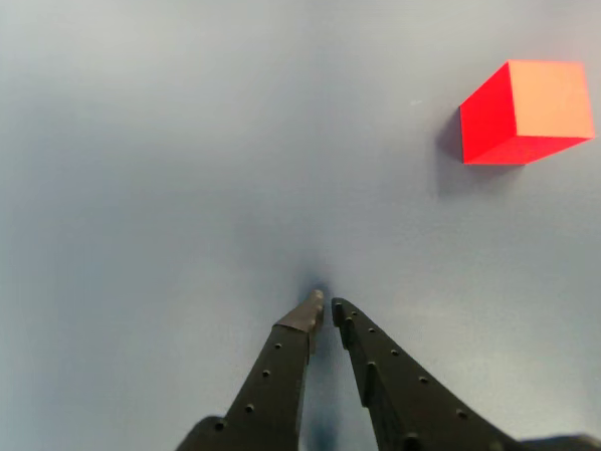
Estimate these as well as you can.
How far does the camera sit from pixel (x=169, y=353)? The depth is 5.3 in.
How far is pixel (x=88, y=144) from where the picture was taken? Close to 5.8 in.
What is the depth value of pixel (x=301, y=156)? Approximately 5.6 in.
